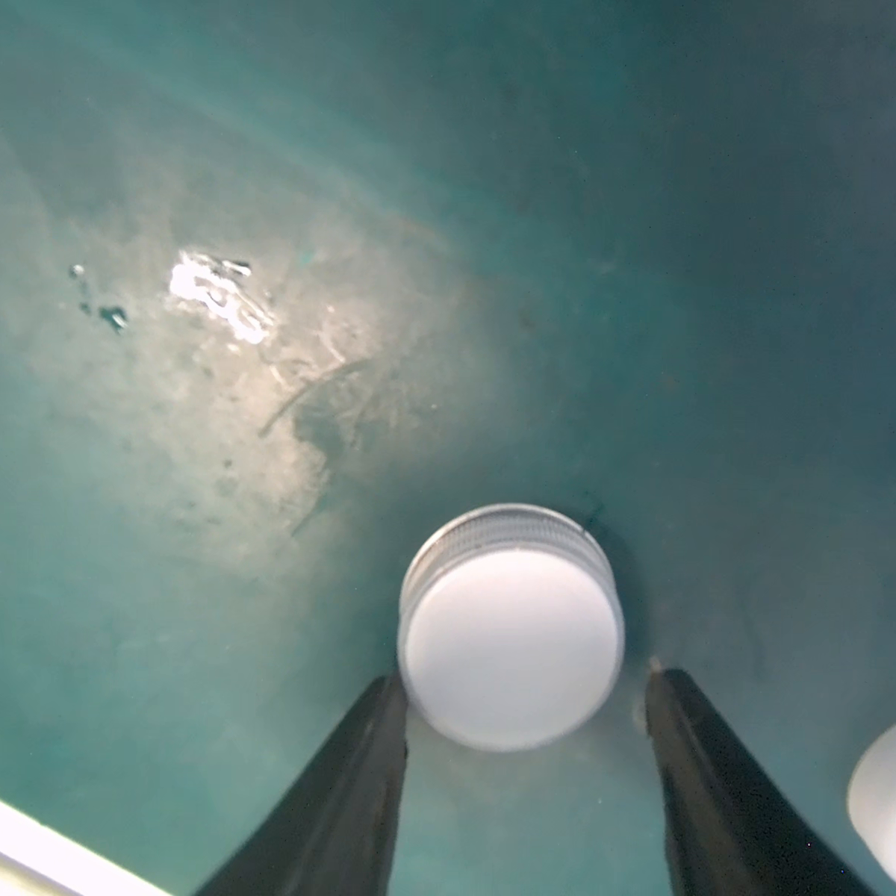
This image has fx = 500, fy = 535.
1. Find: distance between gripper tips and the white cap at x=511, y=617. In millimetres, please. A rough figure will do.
23 mm
